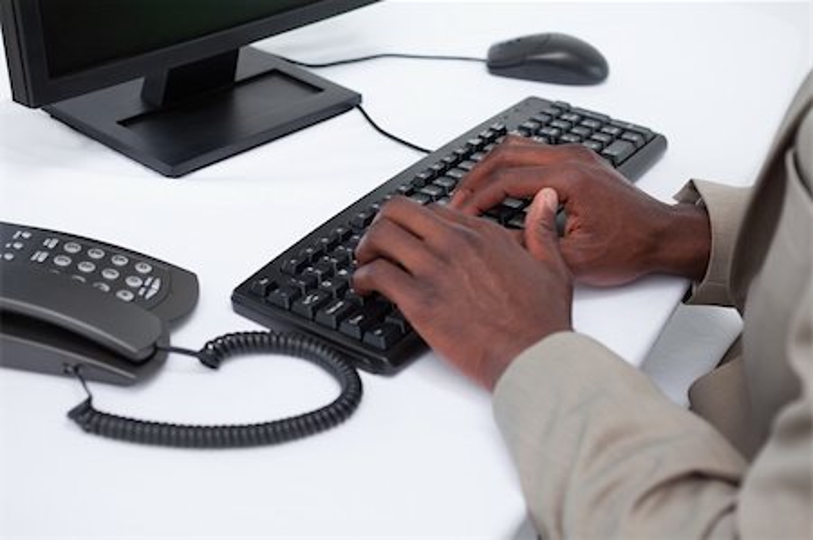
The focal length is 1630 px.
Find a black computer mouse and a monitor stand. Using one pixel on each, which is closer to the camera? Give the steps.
Black computer mouse: at (548, 60), depth ≈ 161.2 cm
Monitor stand: at (205, 109), depth ≈ 145.9 cm
Compare the depths: 145.9 < 161.2
Closer to the camera: monitor stand
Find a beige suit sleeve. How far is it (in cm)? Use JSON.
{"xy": [721, 237], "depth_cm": 130.8}
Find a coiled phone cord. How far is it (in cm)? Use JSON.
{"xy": [235, 430], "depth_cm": 106.8}
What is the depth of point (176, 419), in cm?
108.5
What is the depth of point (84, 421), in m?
1.071
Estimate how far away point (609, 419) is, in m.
1.055
